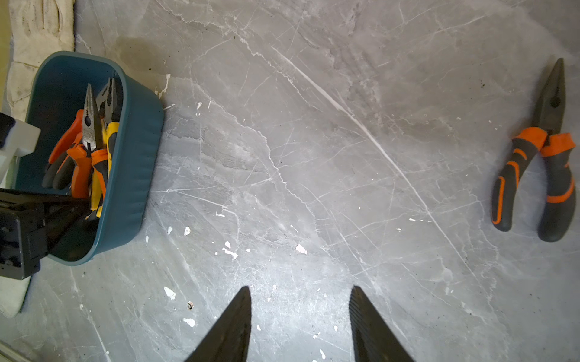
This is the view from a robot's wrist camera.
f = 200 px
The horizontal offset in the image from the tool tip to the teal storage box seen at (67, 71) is 30.4 cm to the left.
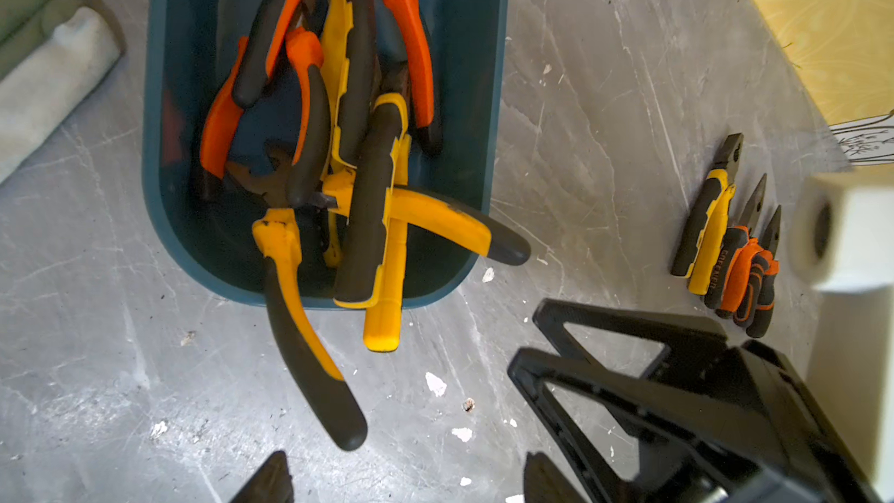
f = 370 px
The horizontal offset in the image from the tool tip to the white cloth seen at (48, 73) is 16.4 cm to the left.
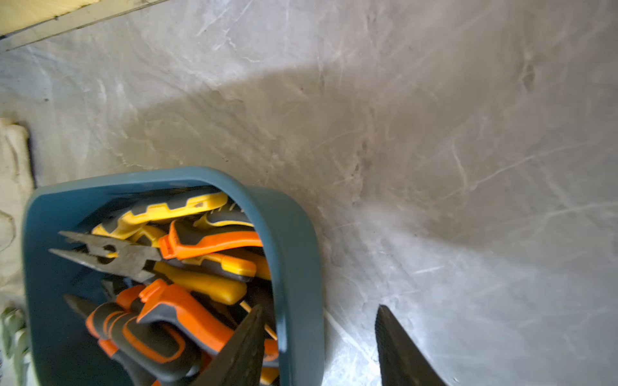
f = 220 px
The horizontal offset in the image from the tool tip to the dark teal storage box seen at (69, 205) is 17.1 cm to the left.
